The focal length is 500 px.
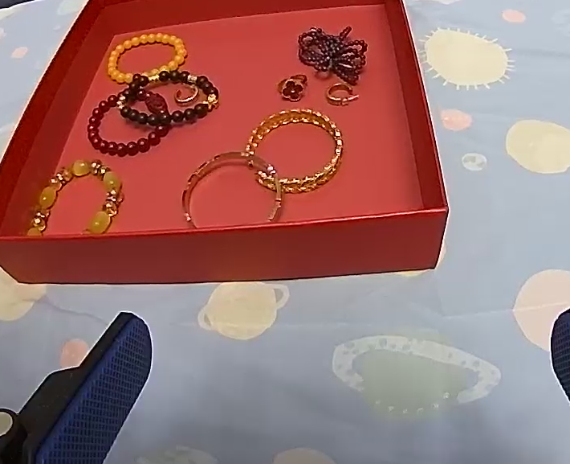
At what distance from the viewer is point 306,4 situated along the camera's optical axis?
1.194 feet

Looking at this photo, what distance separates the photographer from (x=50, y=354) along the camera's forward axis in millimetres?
240

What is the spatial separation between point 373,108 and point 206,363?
18.1cm

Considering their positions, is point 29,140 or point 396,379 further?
point 29,140

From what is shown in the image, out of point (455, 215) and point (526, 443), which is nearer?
point (526, 443)

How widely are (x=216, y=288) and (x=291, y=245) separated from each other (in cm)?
5.4

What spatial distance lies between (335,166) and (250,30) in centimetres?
15.8

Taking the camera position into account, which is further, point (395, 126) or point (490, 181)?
point (395, 126)

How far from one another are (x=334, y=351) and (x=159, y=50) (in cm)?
27.3

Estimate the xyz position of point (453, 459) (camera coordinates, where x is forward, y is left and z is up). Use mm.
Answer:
(186, -67, -97)

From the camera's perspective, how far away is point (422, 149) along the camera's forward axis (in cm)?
24.2

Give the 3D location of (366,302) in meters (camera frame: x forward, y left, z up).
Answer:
(0.232, -0.038, -0.034)

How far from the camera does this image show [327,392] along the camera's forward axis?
21.2 cm

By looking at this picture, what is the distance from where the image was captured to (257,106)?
31.6 cm

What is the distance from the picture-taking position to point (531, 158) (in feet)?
0.855

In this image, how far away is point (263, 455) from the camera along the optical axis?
0.659 feet

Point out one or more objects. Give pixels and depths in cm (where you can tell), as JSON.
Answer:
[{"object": "yellow stone bracelet", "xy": [75, 198]}, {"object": "shallow red box", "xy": [221, 259], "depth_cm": 22.7}, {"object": "orange bead bracelet", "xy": [147, 55]}]

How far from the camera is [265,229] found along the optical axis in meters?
0.204
